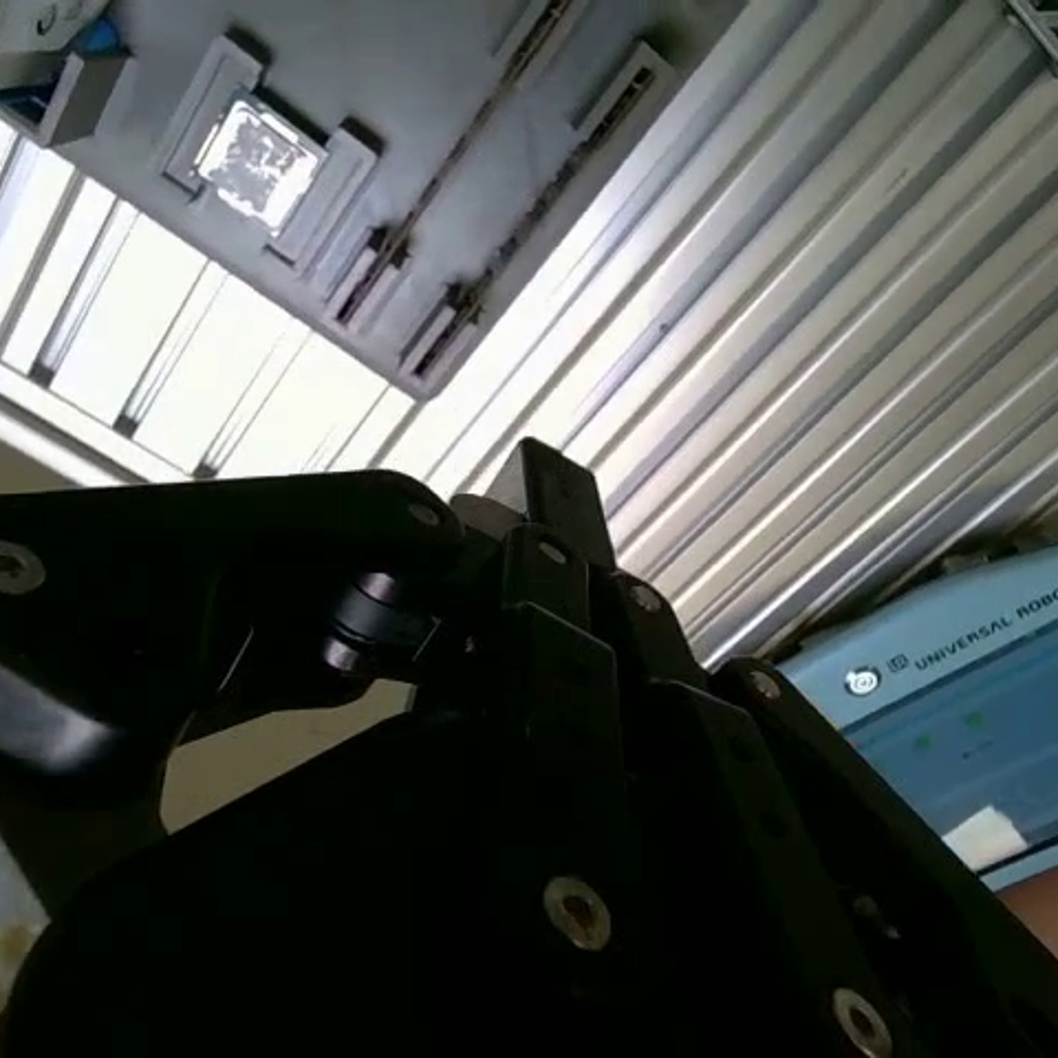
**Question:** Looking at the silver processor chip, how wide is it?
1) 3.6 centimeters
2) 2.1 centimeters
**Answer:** 1) 3.6 centimeters

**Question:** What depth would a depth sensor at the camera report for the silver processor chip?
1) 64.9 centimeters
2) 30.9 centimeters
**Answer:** 2) 30.9 centimeters

